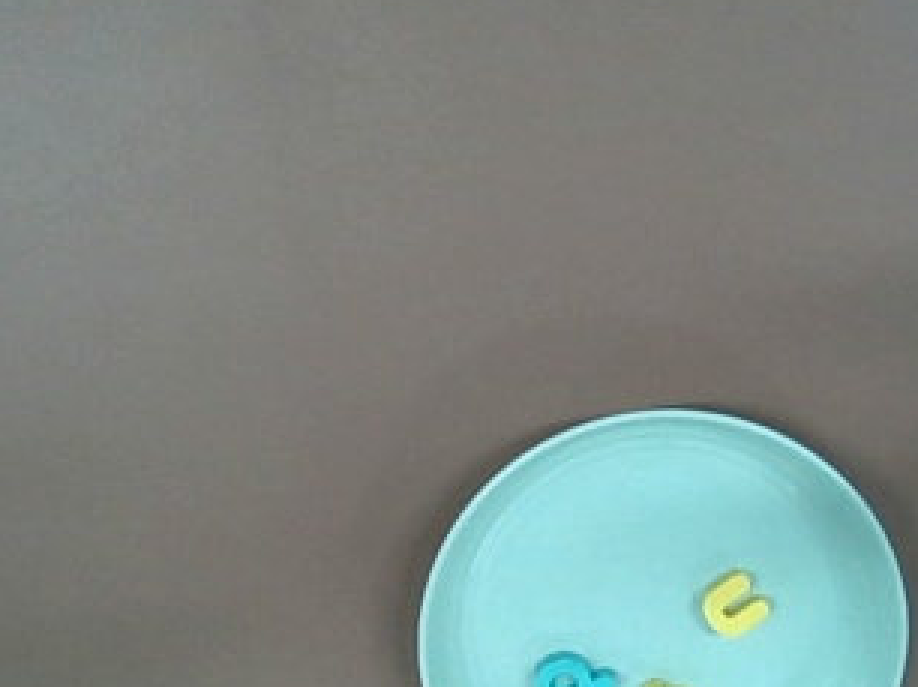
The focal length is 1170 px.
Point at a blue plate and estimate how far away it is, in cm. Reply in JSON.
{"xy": [589, 550], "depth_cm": 48.0}
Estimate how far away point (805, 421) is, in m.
0.470
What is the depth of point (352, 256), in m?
0.453
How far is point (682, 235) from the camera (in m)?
0.451
